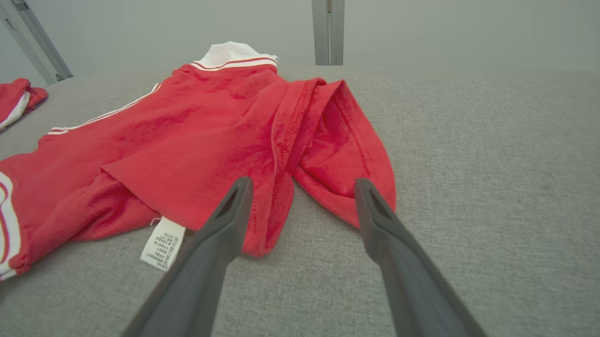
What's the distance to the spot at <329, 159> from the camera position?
19.6 centimeters.
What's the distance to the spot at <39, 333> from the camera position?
14.7 centimeters.
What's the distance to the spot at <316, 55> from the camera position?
67.6 centimeters.
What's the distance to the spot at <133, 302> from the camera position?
15.3 centimeters.
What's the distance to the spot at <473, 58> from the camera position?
59.2 centimeters.
